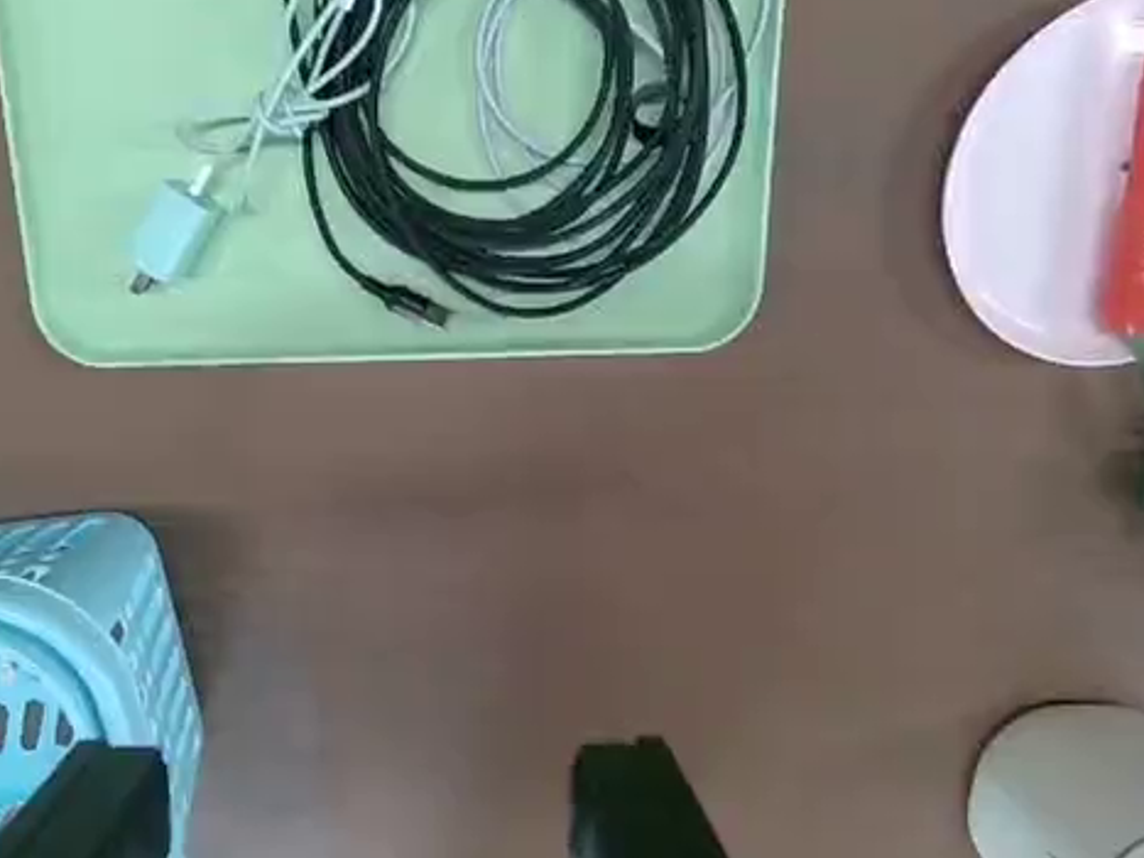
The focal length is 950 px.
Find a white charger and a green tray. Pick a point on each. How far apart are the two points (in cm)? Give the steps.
White charger: at (177, 236), depth ≈ 48.2 cm
Green tray: at (89, 109), depth ≈ 46.8 cm
Gap across the image ≈ 7.3 cm
Depth gap = 48.2 - 46.8 = 1.4 cm
Straight-line distance = √(gap across the image² + depth gap²) = √(7.3² + 1.4²) = 7.4 cm
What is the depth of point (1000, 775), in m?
0.562
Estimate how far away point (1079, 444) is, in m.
0.526
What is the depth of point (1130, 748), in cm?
52.5
